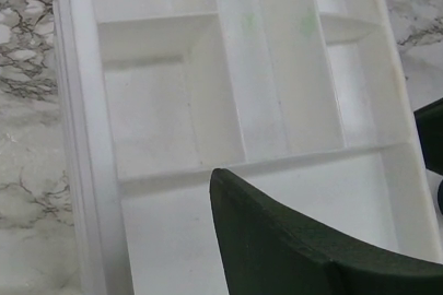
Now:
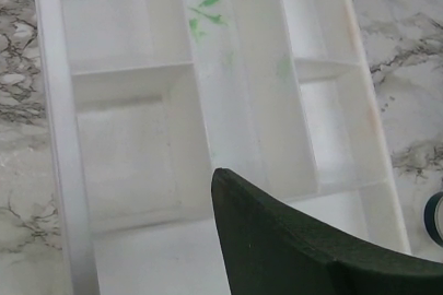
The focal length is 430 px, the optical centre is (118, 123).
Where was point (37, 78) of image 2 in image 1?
[49, 54]
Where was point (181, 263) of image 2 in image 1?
[201, 224]
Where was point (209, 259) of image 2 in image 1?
hidden
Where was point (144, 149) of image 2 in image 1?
[165, 109]
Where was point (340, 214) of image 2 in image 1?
[362, 178]
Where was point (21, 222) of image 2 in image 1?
[32, 198]
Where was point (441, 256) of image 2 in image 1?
out of view
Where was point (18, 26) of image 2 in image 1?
[29, 2]
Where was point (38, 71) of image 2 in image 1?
[50, 47]
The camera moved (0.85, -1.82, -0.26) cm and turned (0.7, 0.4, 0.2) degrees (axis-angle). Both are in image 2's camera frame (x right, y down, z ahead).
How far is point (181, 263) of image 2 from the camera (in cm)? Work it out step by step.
Same point in image 1: (201, 224)
Lens distortion: small
With the camera's turn undone = (201, 224) rotated by (-0.7, -0.4, -0.2) degrees = (198, 229)
Parallax in y = 229 - 263 = -34 px
Pixels from centre = 229 - 123 = 106 px
Depth = (focal length * move down - pixels from centre * move ahead) / parallax = (430 * (-1.82) - 106 * (-0.26)) / (-34) = (-782.6 - (-27.56)) / (-34) = -755.04 / (-34) = 22.2 cm
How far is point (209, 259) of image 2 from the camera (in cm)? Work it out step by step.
Same point in image 1: hidden, so can't triangulate
Depth by eye ≈ 21.6 cm
